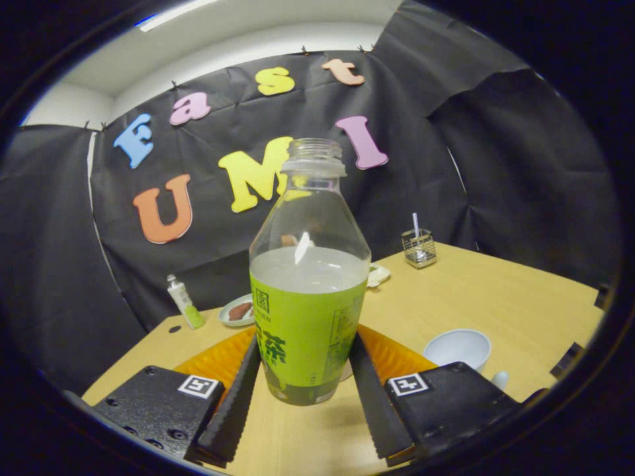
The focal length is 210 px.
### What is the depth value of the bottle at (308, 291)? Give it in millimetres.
About 87 mm.

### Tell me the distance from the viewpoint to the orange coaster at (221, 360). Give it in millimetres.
About 87 mm.

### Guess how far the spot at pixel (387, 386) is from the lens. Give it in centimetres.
About 6.2 cm.

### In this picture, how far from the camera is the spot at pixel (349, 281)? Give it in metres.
About 0.093 m.

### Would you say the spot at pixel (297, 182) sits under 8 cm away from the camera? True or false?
False.

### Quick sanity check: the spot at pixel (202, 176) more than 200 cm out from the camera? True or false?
False.

